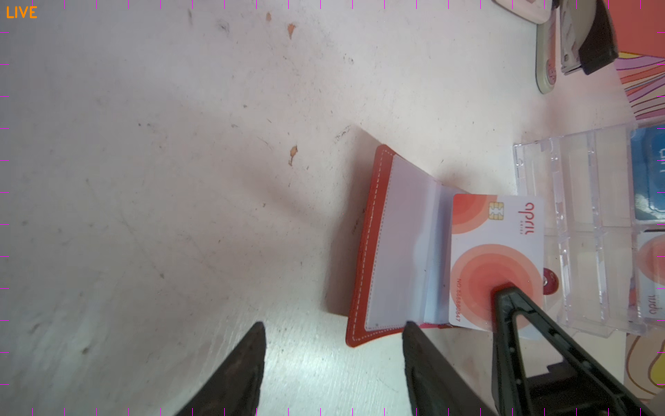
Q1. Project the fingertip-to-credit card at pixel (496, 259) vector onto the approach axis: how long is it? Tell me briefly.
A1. Estimated 6.1 cm.

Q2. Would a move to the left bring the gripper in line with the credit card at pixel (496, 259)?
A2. no

